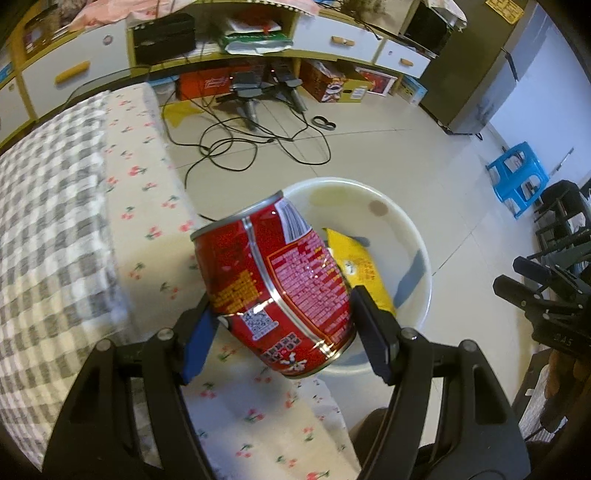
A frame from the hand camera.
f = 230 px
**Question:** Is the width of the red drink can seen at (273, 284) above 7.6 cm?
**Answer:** No.

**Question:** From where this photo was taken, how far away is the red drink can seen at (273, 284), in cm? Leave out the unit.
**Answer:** 8.4

